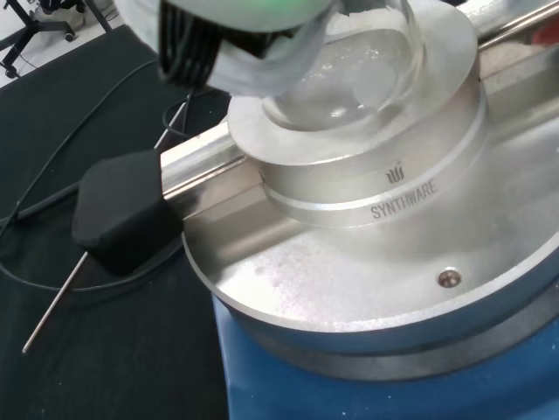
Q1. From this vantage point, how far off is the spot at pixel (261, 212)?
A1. 17.6 cm

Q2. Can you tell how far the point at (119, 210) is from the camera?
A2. 16.6 cm

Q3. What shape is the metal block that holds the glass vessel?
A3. Round, like a short cylinder

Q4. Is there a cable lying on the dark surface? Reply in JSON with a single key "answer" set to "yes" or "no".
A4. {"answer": "yes"}

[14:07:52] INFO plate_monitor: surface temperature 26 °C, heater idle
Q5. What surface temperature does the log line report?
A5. The log line reports a surface temperature of 26 °C.

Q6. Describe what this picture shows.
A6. A glass vessel sits in a round silver metal holder on top of a blue device, with a black-handled metal piece sticking out to the side and a dark table surface beside it.

